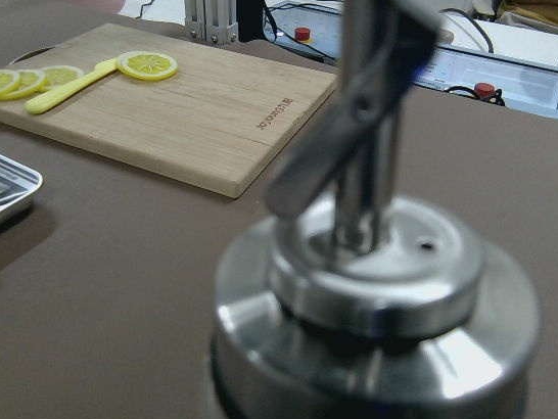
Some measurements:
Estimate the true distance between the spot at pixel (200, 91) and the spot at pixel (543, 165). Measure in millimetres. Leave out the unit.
346

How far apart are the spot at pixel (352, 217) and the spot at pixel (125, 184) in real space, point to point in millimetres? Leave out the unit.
297

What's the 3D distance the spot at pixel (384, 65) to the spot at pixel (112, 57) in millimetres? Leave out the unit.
510

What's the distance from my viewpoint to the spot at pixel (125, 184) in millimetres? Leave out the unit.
395

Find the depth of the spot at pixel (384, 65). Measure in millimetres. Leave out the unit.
115

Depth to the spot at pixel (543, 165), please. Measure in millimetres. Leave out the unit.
441

